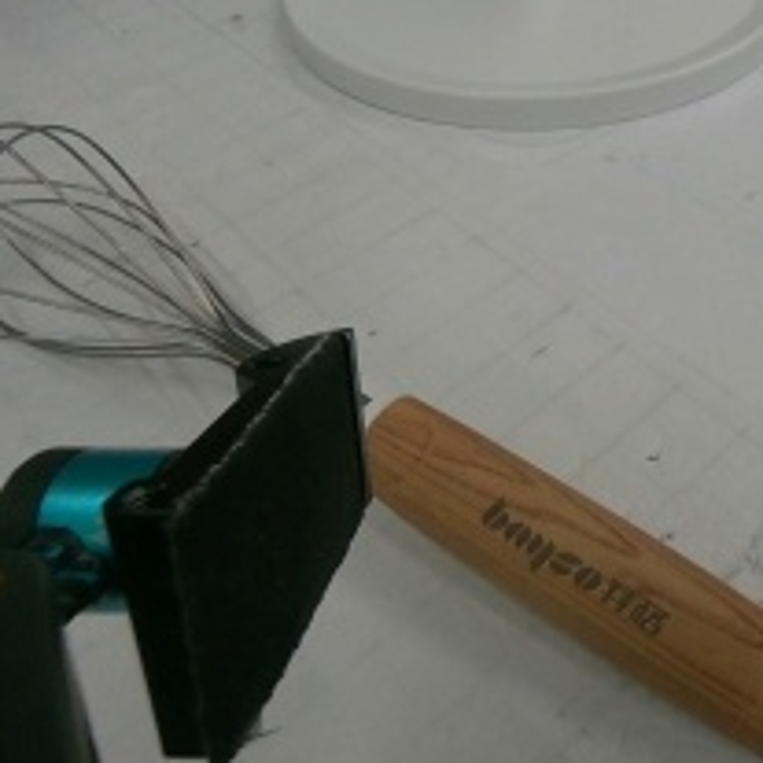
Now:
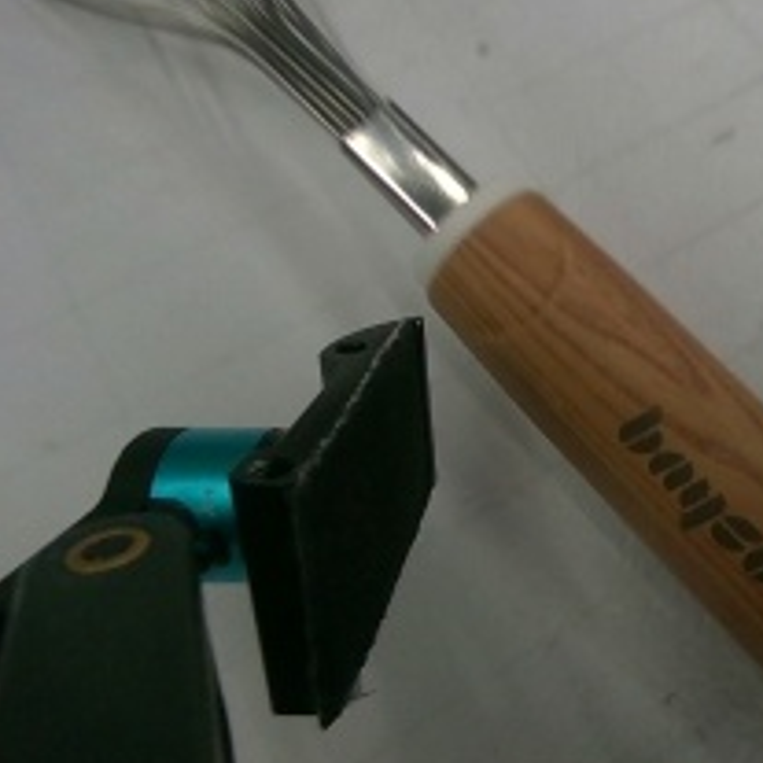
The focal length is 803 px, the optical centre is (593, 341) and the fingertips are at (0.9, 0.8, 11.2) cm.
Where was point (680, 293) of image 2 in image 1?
[526, 449]
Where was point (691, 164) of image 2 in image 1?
[521, 372]
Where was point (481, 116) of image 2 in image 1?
[376, 372]
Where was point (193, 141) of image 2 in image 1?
[180, 424]
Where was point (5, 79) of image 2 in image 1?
[42, 412]
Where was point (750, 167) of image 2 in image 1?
[560, 366]
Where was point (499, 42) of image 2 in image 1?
[382, 327]
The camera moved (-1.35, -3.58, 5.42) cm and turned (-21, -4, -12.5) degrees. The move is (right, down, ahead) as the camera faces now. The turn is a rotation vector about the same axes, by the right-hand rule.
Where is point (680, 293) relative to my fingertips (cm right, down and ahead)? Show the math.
In image 1: (526, 449)
Lens distortion: small
Without the rotation = (526, 449) rotated by (21, 4, 12.5) degrees = (592, 142)
Disparity in y = 142 − 293 = -151 px
Pixels from centre = 142 − 341 = -199 px
Depth = (focal length × move down − pixels from centre × move ahead) ÷ disparity = (803 × (-3.58) − (-199) × 5.42) ÷ (-151) = (-2874.74 − (-1078.58)) ÷ (-151) = -1796.16 ÷ (-151) = 11.9 cm
Right of the camera = (x − centre x) × depth ÷ focal length = (680 − 593) × 11.9 ÷ 803 = 1.3 cm
Down from the camera = (y − centre y) × depth ÷ focal length = (293 − 341) × 11.9 ÷ 803 = -0.7 cm
Offset = (right, down, depth) − fingertips = (1.3, -0.7, 11.9) − (0.9, 0.8, 11.2) = (0.4, -1.5, 0.7) cm
Between the fingers? maybe
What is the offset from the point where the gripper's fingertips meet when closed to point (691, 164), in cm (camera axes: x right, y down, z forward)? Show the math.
In image 1: (521, 372)
Lens distortion: small
Without the rotation = (521, 372) rotated by (21, 4, 12.5) degrees = (603, 59)
Disparity in y = 59 − 164 = -105 px
Pixels from centre = 59 − 341 = -282 px
Depth = (focal length × move down − pixels from centre × move ahead) ÷ disparity = (803 × (-3.58) − (-282) × 5.42) ÷ (-105) = (-2874.74 − (-1528.44)) ÷ (-105) = -1346.3 ÷ (-105) = 12.8 cm
Right of the camera = (x − centre x) × depth ÷ focal length = (691 − 593) × 12.8 ÷ 803 = 1.6 cm
Down from the camera = (y − centre y) × depth ÷ focal length = (164 − 341) × 12.8 ÷ 803 = -2.8 cm
Offset = (right, down, depth) − fingertips = (1.6, -2.8, 12.8) − (0.9, 0.8, 11.2) = (0.7, -3.6, 1.6) cm
Between the fingers? no
